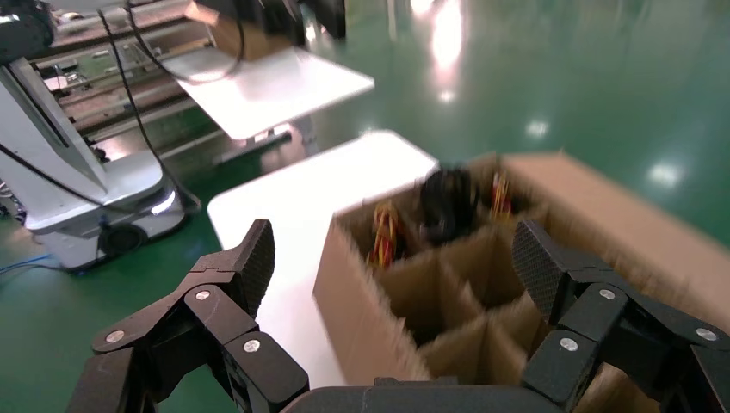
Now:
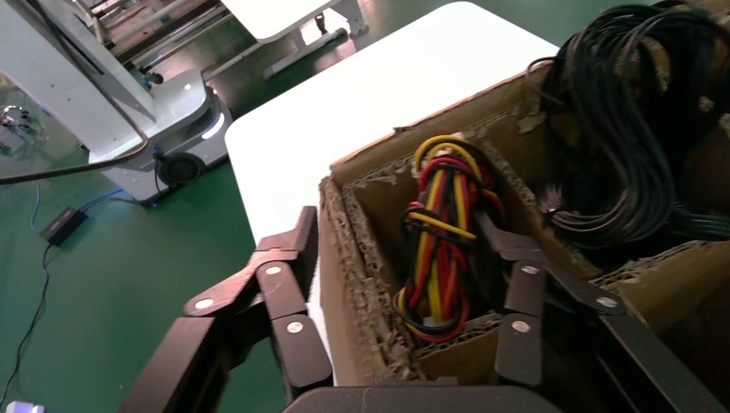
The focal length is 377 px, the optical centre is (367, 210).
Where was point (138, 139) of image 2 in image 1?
[87, 207]
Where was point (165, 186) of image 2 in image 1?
[103, 254]
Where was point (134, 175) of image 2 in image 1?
[72, 241]
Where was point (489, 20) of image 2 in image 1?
[404, 148]
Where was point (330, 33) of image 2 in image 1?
[275, 135]
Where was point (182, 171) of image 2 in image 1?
[122, 241]
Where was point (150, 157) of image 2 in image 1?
[94, 225]
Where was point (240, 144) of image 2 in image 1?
[221, 215]
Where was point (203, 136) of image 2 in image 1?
[152, 210]
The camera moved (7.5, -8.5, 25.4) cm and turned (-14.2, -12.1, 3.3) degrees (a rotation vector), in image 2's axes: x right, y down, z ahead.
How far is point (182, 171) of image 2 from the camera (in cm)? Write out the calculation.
Match in image 1: (122, 241)
Lens distortion: small
With the camera's turn undone = (122, 241) rotated by (14.2, 12.1, -3.3) degrees = (221, 159)
Parallax in x = 221 − 182 = 39 px
Pixels from centre = 221 − 367 = -146 px
Depth = (focal length × move right − pixels from centre × move ahead) / parallax = (377 × 7.5 − (-146) × 25.4) / 39 = (2827.5 − (-3708.4)) / 39 = 6535.9 / 39 = 167.6 cm
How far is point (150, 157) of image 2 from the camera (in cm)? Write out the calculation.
Match in image 1: (94, 225)
Lens distortion: small
With the camera's turn undone = (94, 225) rotated by (14.2, 12.1, -3.3) degrees = (196, 146)
Parallax in x = 196 − 150 = 46 px
Pixels from centre = 196 − 367 = -171 px
Depth = (focal length × move right − pixels from centre × move ahead) / parallax = (377 × 7.5 − (-171) × 25.4) / 46 = (2827.5 − (-4343.4)) / 46 = 7170.9 / 46 = 155.9 cm
